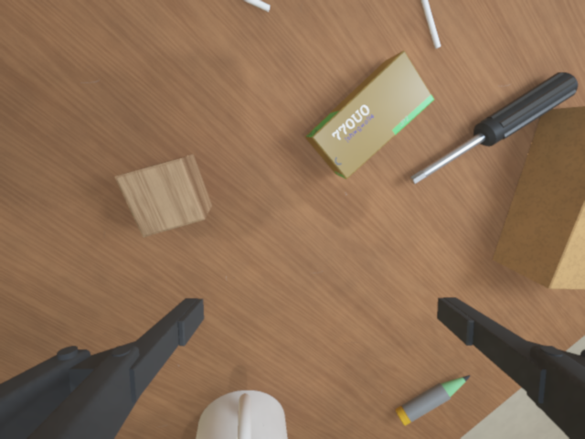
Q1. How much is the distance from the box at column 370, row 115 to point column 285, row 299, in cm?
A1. about 16 centimeters

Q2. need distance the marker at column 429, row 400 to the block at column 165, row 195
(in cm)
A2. about 33 centimeters

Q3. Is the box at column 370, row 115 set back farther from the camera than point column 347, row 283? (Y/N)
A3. N

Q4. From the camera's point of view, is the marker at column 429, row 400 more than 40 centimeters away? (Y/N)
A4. N

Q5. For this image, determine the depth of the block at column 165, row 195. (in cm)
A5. about 17 centimeters

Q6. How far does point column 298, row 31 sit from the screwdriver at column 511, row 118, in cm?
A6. about 17 centimeters

